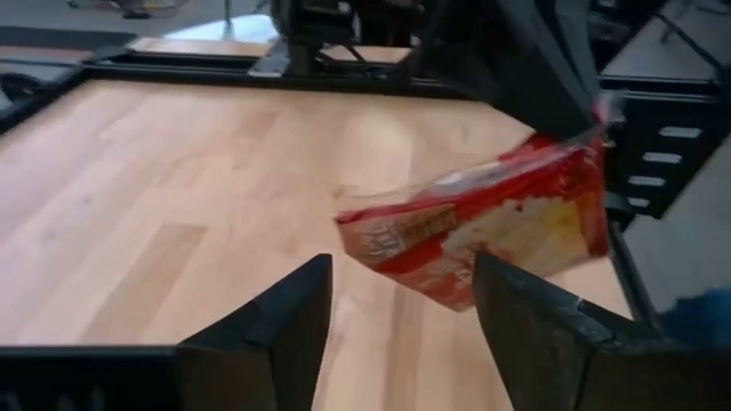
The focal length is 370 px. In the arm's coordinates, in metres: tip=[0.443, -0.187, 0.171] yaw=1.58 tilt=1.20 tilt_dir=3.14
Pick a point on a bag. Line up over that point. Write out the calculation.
Bag: pixel (480, 233)
Going straight down, the gripper lands: below the picture
Gap right in the picture: about 0.037 m
Gap up in the picture: about 0.041 m
Picture right, in the arm's axes = (cos(yaw), sin(yaw)) = (cos(1.58), sin(1.58)) = (-0.009, 1.000)
Picture up, in the arm's axes = (-sin(yaw), cos(yaw)) = (-1.000, -0.009)
Move = gap right * picture right + gap up * picture up = 0.037 * (-0.009, 1.000) + 0.041 * (-1.000, -0.009) = (-0.041, 0.037) m
Goal = tip + move = (0.443, -0.187) + (-0.041, 0.037) = (0.402, -0.150) m
Length of the move = sqrt((-0.041)^2 + 0.037^2) = 0.055 m
Lined up to begin with (within 0.02 m)? 0.055 >= 0.02, so no
